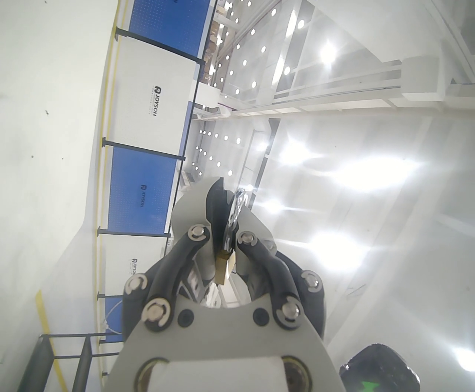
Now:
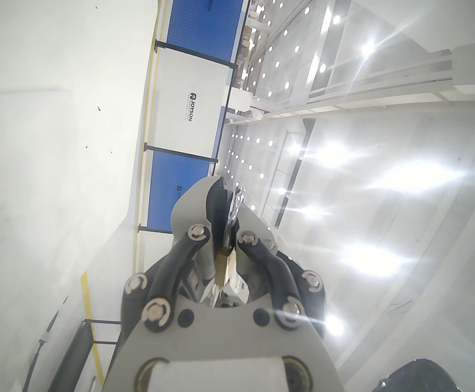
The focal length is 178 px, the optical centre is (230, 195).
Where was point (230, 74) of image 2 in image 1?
[197, 69]
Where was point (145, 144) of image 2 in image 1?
[104, 139]
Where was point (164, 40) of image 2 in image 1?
[126, 28]
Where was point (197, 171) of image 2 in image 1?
[163, 168]
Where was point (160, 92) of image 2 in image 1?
[121, 84]
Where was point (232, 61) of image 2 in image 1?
[199, 57]
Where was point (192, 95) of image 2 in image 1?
[156, 88]
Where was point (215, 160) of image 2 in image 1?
[182, 158]
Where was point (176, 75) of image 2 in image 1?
[139, 66]
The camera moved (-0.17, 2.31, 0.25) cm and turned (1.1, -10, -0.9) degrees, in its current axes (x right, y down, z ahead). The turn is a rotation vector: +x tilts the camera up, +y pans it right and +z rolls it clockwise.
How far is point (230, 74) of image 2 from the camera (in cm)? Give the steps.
Same point in image 1: (197, 69)
Lens distortion: small
With the camera's turn undone = (197, 69) rotated by (-1.1, 10, 0.9) degrees = (231, 76)
Parallax in y = 76 - 74 = 2 px, too small to triangulate
Estimated depth ~ 261.5 cm
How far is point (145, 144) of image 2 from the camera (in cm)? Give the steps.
Same point in image 1: (104, 139)
Lens distortion: too large to triangulate
Estimated depth ~ 287.5 cm
